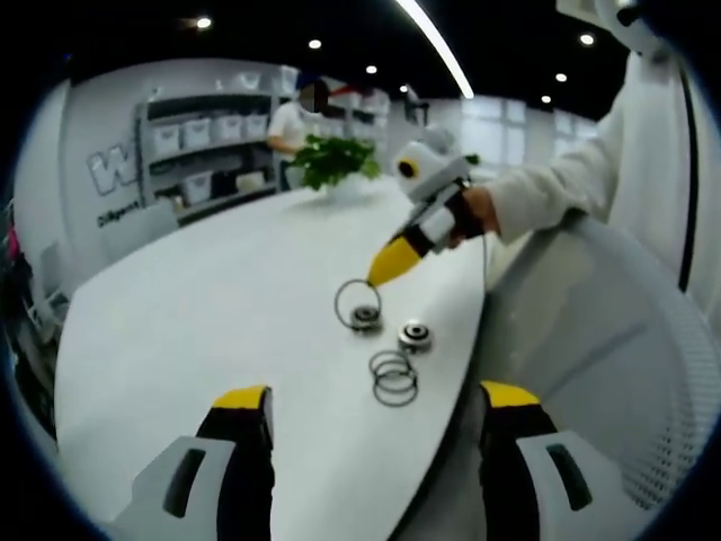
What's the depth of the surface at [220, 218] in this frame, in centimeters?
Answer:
The surface at [220, 218] sits about 91.4 centimeters away.
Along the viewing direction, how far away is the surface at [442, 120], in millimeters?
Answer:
Approximately 4320 millimeters.
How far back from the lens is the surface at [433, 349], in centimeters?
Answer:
26.7 centimeters from the camera.
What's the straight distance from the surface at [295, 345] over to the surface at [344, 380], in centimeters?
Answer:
approx 8.2 centimeters
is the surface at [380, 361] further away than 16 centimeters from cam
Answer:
yes
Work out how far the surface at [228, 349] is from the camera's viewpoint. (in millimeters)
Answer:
Somewhere near 261 millimeters.
